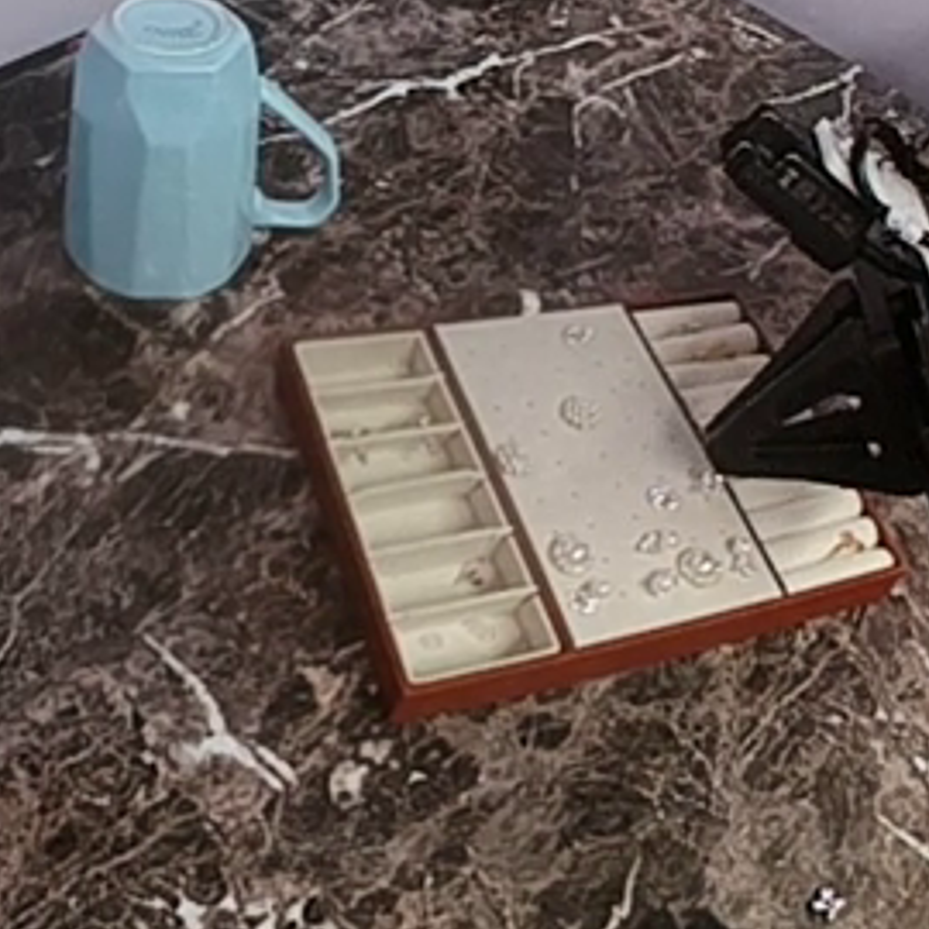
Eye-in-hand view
gripper opening for the light-blue mug at column 170, row 204 = 10.7 cm
the light-blue mug at column 170, row 204 distance to camera = 45.8 cm
depth at the cream-lined tray at column 538, row 521 = 40.8 cm
